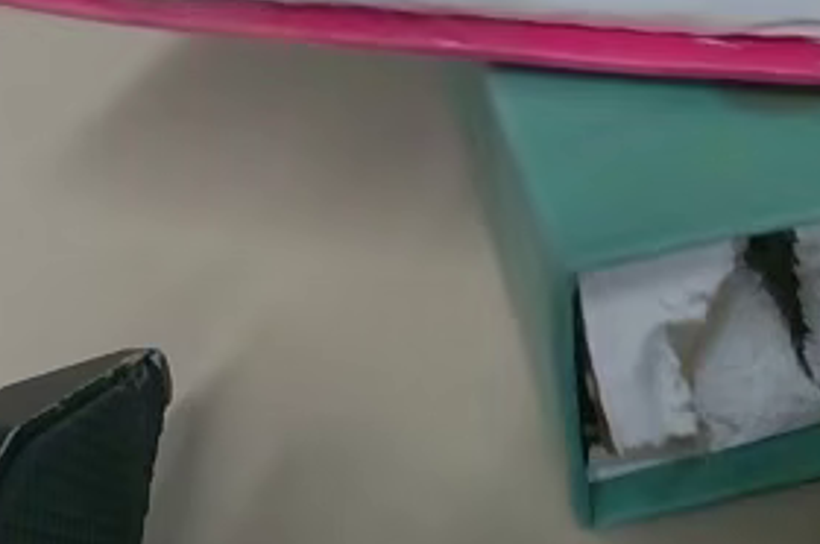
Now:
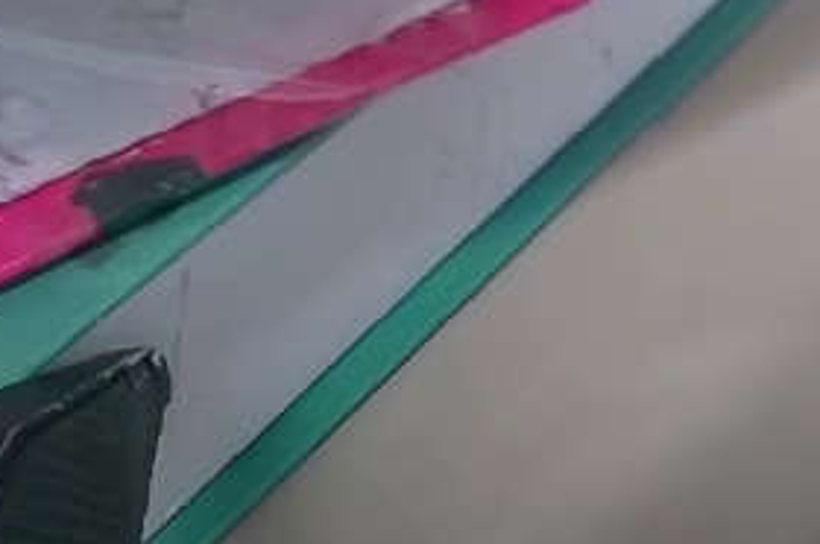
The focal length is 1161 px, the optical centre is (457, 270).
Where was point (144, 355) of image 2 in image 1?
on the gripper
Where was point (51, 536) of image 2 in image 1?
on the gripper
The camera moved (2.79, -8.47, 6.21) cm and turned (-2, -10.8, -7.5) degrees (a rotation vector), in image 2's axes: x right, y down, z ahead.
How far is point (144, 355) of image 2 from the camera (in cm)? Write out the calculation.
In image 1: it moves with the camera, so can't triangulate
Depth by eye: about 9.6 cm
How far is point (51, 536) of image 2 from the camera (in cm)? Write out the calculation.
In image 1: it moves with the camera, so can't triangulate
Depth by eye: about 7.5 cm
